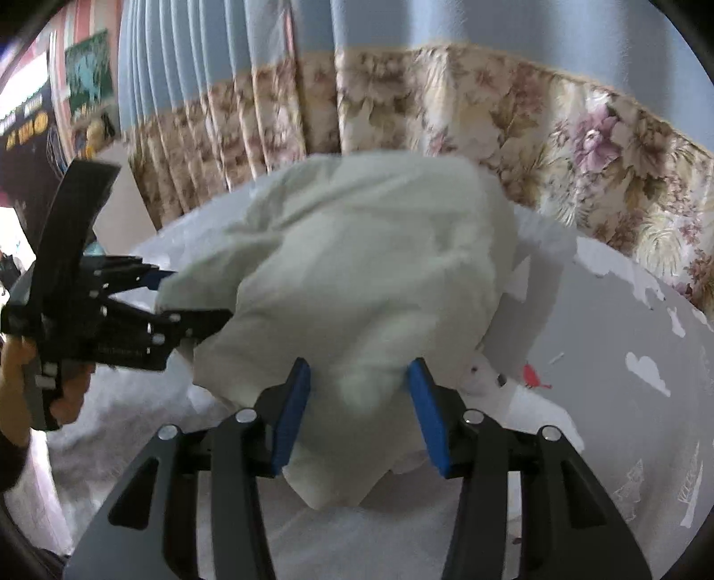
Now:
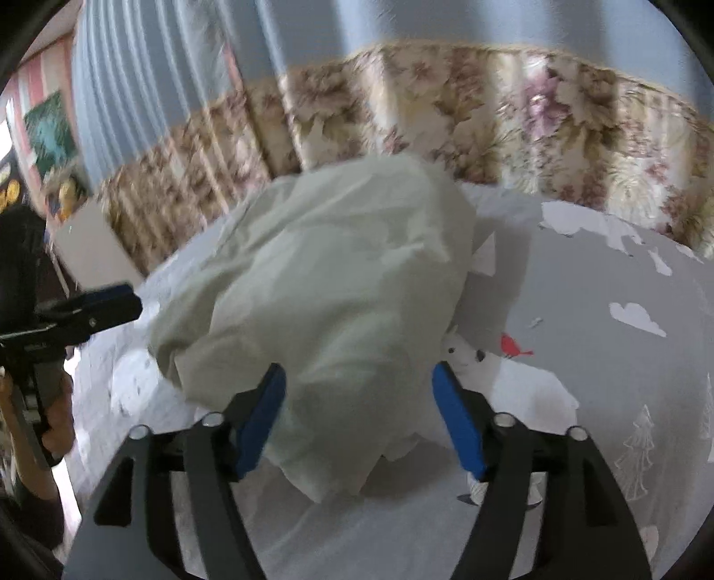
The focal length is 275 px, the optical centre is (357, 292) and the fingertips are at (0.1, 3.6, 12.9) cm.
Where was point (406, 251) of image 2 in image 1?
[451, 259]
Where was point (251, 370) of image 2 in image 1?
[272, 362]
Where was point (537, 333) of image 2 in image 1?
[556, 367]
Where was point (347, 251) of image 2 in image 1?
[389, 247]
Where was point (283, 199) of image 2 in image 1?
[325, 178]
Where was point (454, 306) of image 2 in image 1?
[487, 324]
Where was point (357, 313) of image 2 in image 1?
[392, 316]
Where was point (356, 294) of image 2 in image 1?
[394, 295]
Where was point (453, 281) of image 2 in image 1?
[490, 299]
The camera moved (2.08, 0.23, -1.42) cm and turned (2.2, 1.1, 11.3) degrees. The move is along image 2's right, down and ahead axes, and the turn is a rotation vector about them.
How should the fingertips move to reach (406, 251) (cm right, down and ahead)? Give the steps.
In image 1: (451, 259)
Lens distortion: too large to triangulate
Estimated depth: about 17.5 cm
Right of the camera = (x - centre x) * depth / focal length = (406 - 357) * 17.5 / 275 = 3.1 cm
Down from the camera = (y - centre y) * depth / focal length = (251 - 292) * 17.5 / 275 = -2.6 cm
From the fingertips = (right, down, depth) - fingertips = (3.1, -2.6, 17.5) - (0.1, 3.6, 12.9) = (3.0, -6.2, 4.6) cm
Between the fingers? no
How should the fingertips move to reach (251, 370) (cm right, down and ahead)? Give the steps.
In image 1: (272, 362)
Lens distortion: too large to triangulate
Estimated depth: about 14.9 cm
Right of the camera: about -6.3 cm
Down from the camera: about 4.6 cm
From the fingertips = (right, down, depth) - fingertips = (-6.3, 4.6, 14.9) - (0.1, 3.6, 12.9) = (-6.4, 1.0, 2.0) cm
Between the fingers? no
